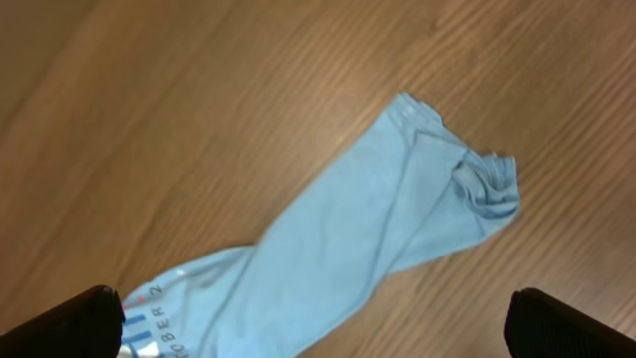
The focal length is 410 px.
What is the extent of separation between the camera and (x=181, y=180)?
50.1 cm

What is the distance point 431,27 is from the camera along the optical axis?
0.43 m

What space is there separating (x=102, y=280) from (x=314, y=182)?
30.9 cm

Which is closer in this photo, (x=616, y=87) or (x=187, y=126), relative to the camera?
(x=616, y=87)

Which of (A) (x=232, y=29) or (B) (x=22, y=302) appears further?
(B) (x=22, y=302)

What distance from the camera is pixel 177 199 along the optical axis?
0.50 metres

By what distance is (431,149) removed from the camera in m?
0.41

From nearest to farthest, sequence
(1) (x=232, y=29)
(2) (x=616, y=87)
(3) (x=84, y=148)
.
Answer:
(2) (x=616, y=87) < (1) (x=232, y=29) < (3) (x=84, y=148)

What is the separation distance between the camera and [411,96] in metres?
0.43

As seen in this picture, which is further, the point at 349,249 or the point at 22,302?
the point at 22,302

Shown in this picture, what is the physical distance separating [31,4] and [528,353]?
0.59 metres

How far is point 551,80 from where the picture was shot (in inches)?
15.98

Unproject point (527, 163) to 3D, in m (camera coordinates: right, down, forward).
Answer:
(0.208, -0.016, 0.412)

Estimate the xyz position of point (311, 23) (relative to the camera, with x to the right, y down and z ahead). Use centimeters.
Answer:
(-0.7, -17.8, 46.3)

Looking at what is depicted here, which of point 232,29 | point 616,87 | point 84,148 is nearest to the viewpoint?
point 616,87

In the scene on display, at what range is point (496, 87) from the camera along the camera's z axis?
0.42m

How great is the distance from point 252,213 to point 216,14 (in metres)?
0.24

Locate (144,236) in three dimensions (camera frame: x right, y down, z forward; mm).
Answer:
(-215, 71, 513)

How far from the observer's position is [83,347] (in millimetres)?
81

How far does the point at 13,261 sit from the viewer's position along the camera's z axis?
0.56 m

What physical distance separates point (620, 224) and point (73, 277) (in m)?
0.63

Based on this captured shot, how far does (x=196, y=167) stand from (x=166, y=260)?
0.12m

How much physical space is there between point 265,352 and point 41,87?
0.46 metres
